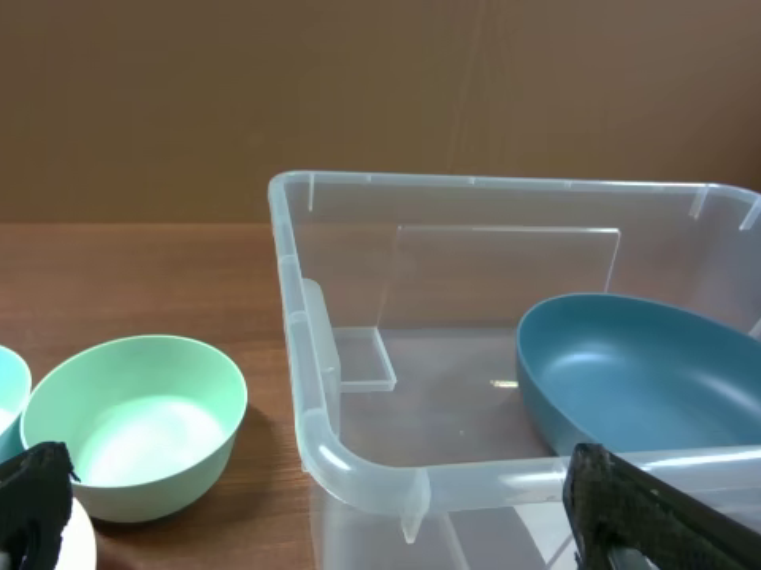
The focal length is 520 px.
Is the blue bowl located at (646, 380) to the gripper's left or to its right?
right
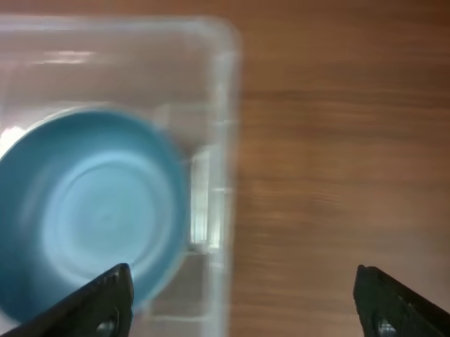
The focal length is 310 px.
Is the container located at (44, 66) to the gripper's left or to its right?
left
